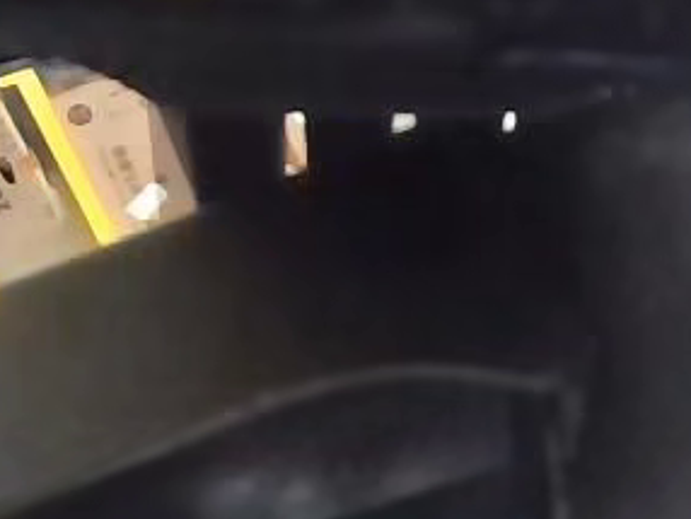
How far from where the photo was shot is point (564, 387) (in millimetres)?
67

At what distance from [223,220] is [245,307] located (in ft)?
0.04

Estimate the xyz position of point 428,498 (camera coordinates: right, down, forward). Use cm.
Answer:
(1.2, 3.4, 10.1)

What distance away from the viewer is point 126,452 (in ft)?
0.24

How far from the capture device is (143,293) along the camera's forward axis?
0.274 feet

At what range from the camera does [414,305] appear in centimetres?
7.4

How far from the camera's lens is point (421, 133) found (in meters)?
0.08

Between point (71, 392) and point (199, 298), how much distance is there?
16 millimetres

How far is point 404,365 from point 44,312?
42 millimetres

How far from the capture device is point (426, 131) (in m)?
0.08

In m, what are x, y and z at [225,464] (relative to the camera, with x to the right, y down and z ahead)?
(-0.017, 0.029, 0.105)

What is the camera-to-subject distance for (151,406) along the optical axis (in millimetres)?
75

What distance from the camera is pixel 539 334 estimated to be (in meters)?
0.07

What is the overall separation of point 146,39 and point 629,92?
37mm

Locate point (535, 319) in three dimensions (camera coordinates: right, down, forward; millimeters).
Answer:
(18, 6, 68)

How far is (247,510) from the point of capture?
0.11m

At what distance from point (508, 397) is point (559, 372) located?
2.0 centimetres
